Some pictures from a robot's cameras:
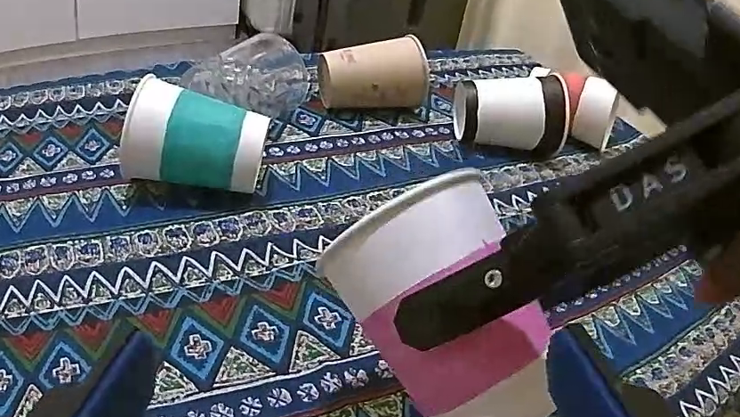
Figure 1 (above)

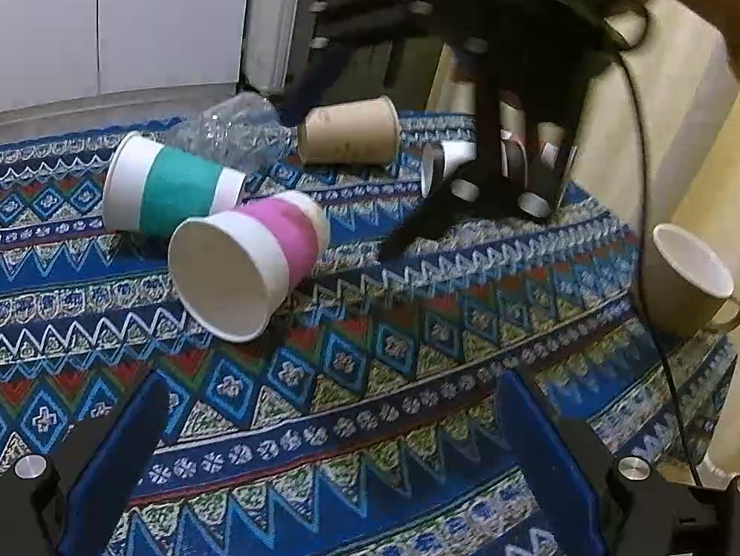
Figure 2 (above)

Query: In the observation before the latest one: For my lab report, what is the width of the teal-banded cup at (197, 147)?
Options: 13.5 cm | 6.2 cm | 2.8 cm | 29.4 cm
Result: 6.2 cm
